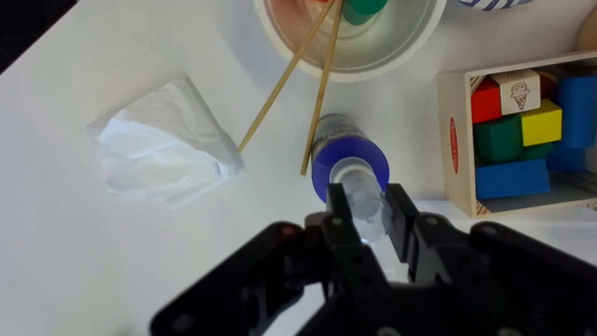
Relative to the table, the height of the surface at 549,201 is 6.1 cm.
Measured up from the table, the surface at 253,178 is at 0.0 cm.
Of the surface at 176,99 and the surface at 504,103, the surface at 176,99 is lower.
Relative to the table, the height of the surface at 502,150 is 4.5 cm.
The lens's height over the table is 35.3 cm.
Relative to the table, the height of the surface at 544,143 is 4.1 cm.
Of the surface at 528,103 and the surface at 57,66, the surface at 528,103 is higher.
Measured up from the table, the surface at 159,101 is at 2.3 cm.
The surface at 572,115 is 5.0 cm above the table.
